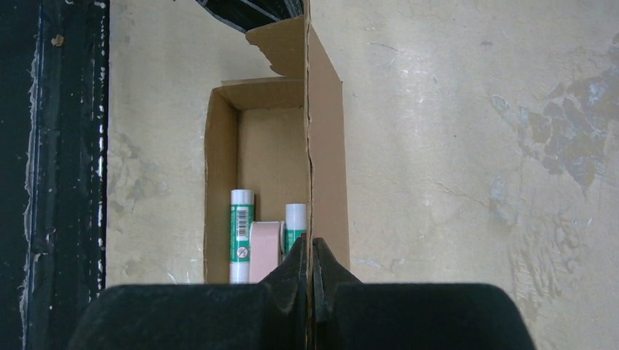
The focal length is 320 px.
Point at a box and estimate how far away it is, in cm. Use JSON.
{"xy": [274, 138], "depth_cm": 29.1}
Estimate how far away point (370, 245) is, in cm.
27.7
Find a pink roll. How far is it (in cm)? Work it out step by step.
Position in the image: (265, 231)
Opposite edges: (250, 252), (279, 252)
Apparent size = 279 − 250 = 29 px
True size ≈ 2.3 cm
Depth = focal length × true size / apparent size = 320 × 2.3 / 29 = 25.4 cm
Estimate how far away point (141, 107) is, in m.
0.30
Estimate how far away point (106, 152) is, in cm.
29.5
